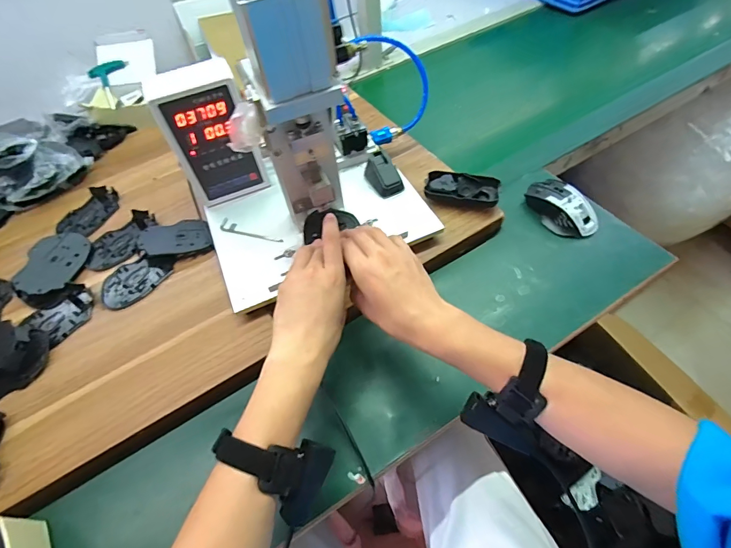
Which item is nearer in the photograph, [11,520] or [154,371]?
[11,520]

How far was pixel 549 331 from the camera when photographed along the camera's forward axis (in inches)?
20.02

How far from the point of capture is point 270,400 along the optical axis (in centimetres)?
35.0

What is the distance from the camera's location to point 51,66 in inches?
33.69

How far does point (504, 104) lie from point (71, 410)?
1.491 m

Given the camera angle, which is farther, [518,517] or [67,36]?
[67,36]

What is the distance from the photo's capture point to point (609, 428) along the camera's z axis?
32.5 cm

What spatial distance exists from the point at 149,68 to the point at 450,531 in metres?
1.006

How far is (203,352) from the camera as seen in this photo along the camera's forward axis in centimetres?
50.3

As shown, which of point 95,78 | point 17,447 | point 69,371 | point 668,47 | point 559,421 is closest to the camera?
point 559,421

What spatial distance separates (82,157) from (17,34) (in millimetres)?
356

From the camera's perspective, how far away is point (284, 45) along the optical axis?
312mm

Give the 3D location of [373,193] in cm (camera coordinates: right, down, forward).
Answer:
(1.2, -12.1, 60.4)

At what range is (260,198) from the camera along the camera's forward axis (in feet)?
2.015

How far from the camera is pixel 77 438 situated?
1.480 ft

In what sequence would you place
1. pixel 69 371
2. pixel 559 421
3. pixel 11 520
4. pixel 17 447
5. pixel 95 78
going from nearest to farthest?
1. pixel 559 421
2. pixel 11 520
3. pixel 17 447
4. pixel 69 371
5. pixel 95 78

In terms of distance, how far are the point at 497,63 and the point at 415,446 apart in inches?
51.39

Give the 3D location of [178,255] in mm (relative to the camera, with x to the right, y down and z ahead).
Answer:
(-276, -28, 587)

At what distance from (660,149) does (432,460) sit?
0.948 meters

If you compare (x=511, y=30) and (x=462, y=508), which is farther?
(x=511, y=30)

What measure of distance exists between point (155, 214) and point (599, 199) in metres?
1.154

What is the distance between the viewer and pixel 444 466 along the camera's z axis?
0.556 meters

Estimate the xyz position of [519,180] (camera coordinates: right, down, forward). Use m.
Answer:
(0.253, -0.153, 0.653)
